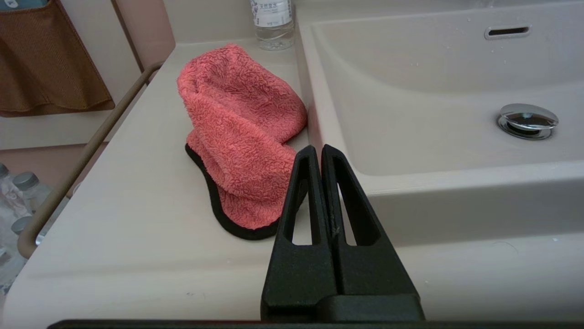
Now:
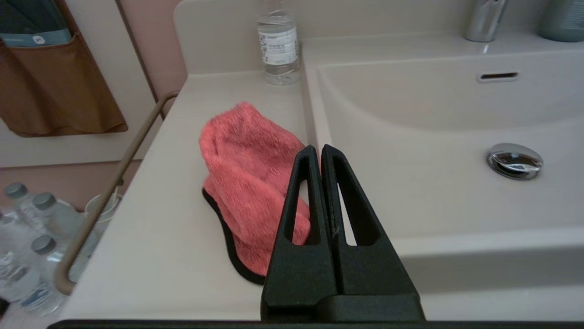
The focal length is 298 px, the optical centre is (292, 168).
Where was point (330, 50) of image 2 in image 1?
[326, 11]
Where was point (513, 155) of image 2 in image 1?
[526, 115]
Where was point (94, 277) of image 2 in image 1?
[62, 239]
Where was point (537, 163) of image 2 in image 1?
[552, 123]
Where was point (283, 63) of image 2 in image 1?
[275, 24]
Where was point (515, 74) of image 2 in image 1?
[526, 29]
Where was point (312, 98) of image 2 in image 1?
[307, 50]
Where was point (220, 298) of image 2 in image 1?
[203, 257]
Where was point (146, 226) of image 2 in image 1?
[123, 187]
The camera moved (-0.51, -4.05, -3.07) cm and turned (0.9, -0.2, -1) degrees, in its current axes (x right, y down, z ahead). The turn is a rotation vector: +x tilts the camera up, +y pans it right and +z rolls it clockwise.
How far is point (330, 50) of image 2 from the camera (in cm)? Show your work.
In image 1: (326, 11)
Lens distortion: small
Corrected for the turn = (326, 11) rotated by (-0.9, 0.2, 1) degrees = (329, 17)
Disparity in y = 17 - 50 = -33 px
Pixels from centre = 17 - 168 = -151 px
Depth = (focal length * move down - pixels from centre * move ahead) / disparity = (298 * (-4.05) - (-151) * (-3.07)) / (-33) = (-1206.9 - 463.57) / (-33) = -1670.47 / (-33) = 50.6 cm
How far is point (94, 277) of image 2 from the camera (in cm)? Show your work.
In image 1: (62, 239)
Lens distortion: small
Corrected for the turn = (62, 239) rotated by (-0.9, 0.2, 1) degrees = (62, 240)
Disparity in y = 240 - 277 = -37 px
Pixels from centre = 240 - 168 = 72 px
Depth = (focal length * move down - pixels from centre * move ahead) / disparity = (298 * (-4.05) - 72 * (-3.07)) / (-37) = (-1206.9 - (-221.04)) / (-37) = -985.86 / (-37) = 26.6 cm
